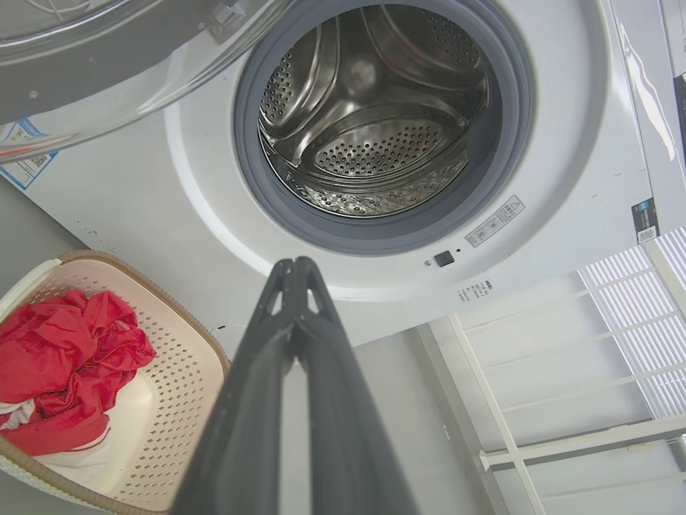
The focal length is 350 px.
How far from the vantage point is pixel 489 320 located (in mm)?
1995

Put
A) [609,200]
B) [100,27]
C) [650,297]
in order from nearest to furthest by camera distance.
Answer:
[100,27] < [609,200] < [650,297]

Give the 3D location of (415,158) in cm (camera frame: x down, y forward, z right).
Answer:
(-23.0, 83.2, 16.4)

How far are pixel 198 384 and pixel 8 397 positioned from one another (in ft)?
0.79

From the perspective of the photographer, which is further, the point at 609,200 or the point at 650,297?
the point at 650,297

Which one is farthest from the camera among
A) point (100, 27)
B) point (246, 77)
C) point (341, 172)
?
point (341, 172)

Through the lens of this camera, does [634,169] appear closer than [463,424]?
Yes

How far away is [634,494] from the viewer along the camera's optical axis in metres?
1.57

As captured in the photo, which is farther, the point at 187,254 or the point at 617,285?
the point at 617,285

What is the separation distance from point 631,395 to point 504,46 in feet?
6.06

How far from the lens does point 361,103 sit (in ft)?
2.49

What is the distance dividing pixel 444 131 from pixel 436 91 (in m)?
0.09

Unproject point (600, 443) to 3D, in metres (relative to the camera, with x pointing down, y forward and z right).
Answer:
(0.808, 1.629, 1.112)

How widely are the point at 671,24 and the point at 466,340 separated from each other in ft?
6.09

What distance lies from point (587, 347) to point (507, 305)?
37.2 cm

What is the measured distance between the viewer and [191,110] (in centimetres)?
40.0

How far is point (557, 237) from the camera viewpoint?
0.48 metres

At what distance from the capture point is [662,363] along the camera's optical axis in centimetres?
158.2

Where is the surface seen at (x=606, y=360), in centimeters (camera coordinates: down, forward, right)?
(45.9, 169.0, 117.1)

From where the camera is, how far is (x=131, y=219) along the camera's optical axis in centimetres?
47.8

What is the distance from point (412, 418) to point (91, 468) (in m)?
1.26

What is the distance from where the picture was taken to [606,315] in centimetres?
171.4

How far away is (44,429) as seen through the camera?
34.0cm
